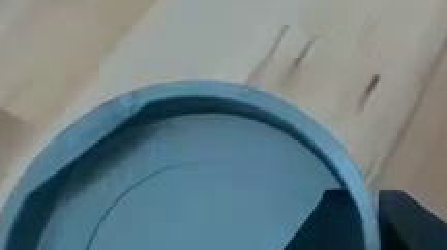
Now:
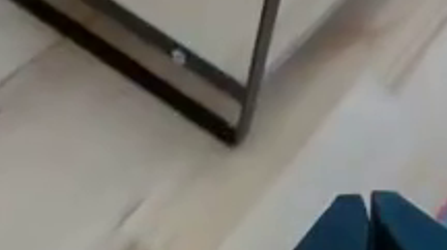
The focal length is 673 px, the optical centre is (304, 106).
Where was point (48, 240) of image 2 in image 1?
out of view
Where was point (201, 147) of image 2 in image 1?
out of view
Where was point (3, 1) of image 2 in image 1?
out of view
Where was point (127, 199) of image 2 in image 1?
out of view
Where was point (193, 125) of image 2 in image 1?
out of view
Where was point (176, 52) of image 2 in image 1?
out of view
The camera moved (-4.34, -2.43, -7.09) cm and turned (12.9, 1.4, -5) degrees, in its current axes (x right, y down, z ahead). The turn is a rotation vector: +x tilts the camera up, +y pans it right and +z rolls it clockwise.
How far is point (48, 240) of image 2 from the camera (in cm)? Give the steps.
Match in image 1: out of view, so can't triangulate
Depth by eye: about 27.3 cm
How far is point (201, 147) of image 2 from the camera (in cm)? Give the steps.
Match in image 1: out of view, so can't triangulate
Depth by eye: about 31.7 cm
